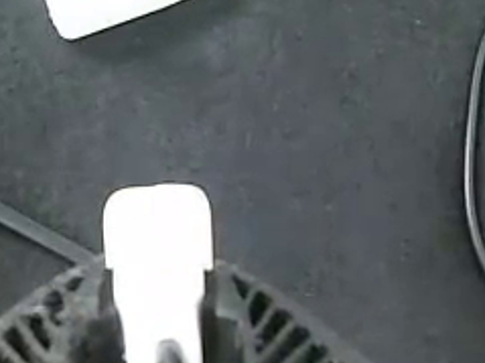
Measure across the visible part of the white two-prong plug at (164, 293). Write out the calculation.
Actual size: about 1.2 cm
Edge pixels: (114, 297), (203, 291)
Apparent size = sqrt((203 - 114)^2 + (297 - 291)^2) = 89 px
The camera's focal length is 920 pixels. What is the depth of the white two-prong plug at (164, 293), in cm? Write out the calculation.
Distance = focal length * actual size / apparent size = 920 * 1.2 / 89 = 12.4 cm
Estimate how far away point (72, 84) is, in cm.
26.1
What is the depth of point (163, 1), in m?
0.262
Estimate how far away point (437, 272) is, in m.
0.242
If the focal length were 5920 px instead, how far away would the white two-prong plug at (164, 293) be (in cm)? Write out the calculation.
Distance = focal length * actual size / apparent size = 5920 * 1.2 / 89 = 79.8 cm
